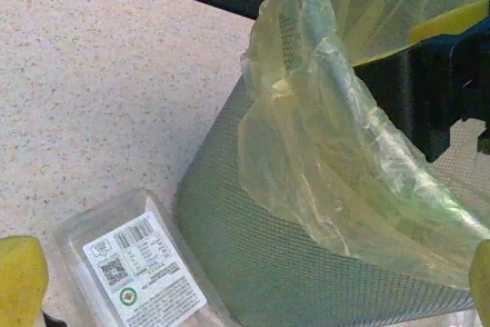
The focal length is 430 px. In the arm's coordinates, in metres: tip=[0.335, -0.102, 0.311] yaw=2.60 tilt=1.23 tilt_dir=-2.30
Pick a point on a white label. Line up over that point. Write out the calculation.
White label: pixel (153, 290)
Spot straight below the gripper: below the image
Error right in the image ≈ 0.042 m
Error up in the image ≈ 0.065 m
Image right, in the arm's axes = (cos(yaw), sin(yaw)) = (cos(2.60), sin(2.60)) = (-0.857, 0.516)
Image up, in the arm's axes = (-sin(yaw), cos(yaw)) = (-0.516, -0.857)
Move = error right × image right + error up × image up = 0.042 × (-0.857, 0.516) + 0.065 × (-0.516, -0.857) = (-0.070, -0.034) m
Goal = tip + move = (0.335, -0.102) + (-0.070, -0.034) = (0.265, -0.136) m
Distance to move = √((-0.070)² + (-0.034)²) = 0.078 m
Lined up already (within 0.02 m)? 0.078 ≥ 0.02, so no
